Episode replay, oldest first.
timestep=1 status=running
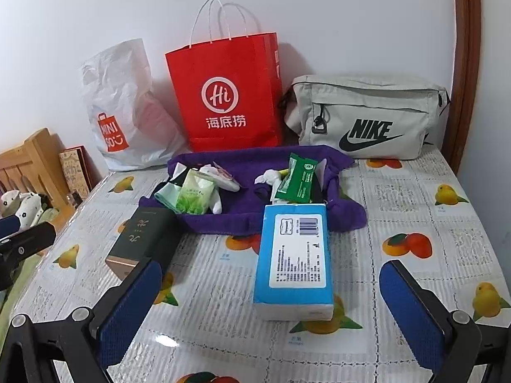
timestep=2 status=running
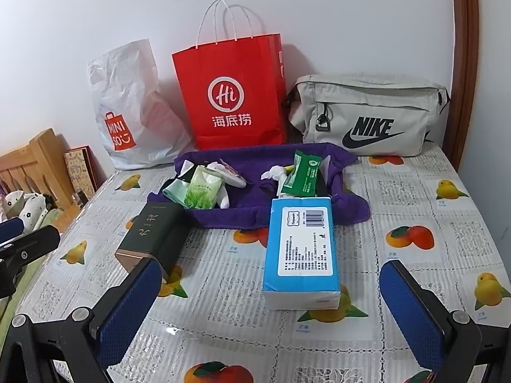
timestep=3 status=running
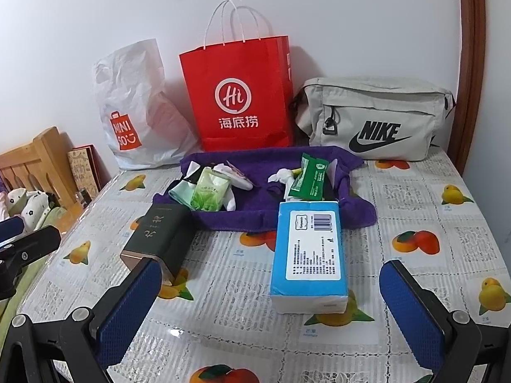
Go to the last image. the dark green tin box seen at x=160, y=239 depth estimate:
347mm
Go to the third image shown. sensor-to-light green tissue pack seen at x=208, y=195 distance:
443mm
